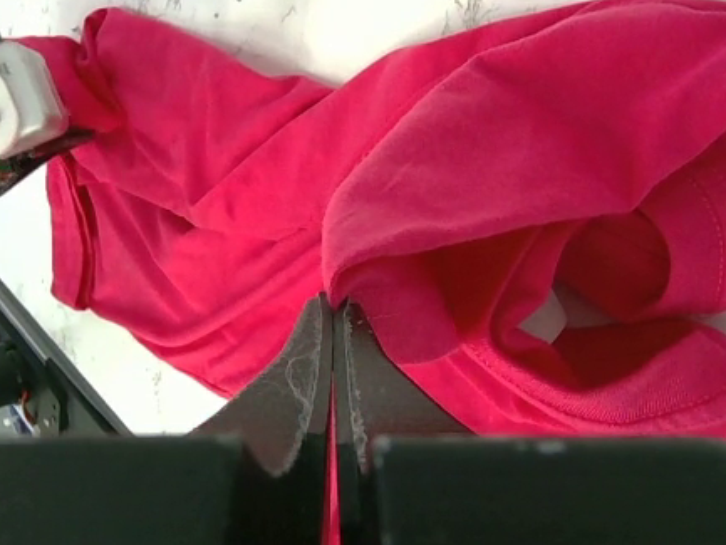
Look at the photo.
Operator: Compared with the surface at (570, 277), is the surface at (270, 108) closer to the camera?
Robot: Nope
Operator: Let me know whether the surface at (725, 284) is farther from the camera than 9cm.
Robot: Yep
Operator: Depth-wise, which is further back, the surface at (9, 272) or the surface at (689, 279)?
Robot: The farther one is the surface at (9, 272).
Operator: Pick the nearer of the surface at (151, 535) and the surface at (91, 413).
Robot: Looks like the surface at (151, 535).
Operator: Please compute the straight-line distance between the surface at (725, 284) and the surface at (91, 413). Report lengths in centimetres. Roughly is fine.
Robot: approx 55cm
Operator: Let me check the distance from the surface at (270, 108) to the surface at (570, 277). Report lengths in centimetres. Roughly is fine.
Robot: Looks like 17cm.
